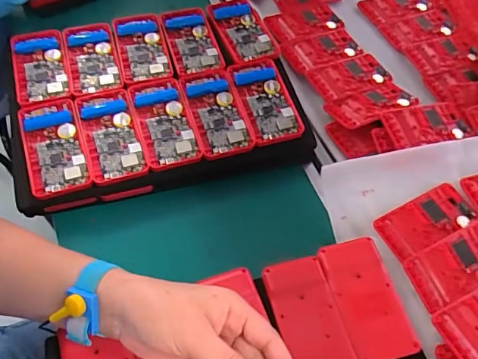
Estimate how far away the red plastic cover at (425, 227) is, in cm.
49.4
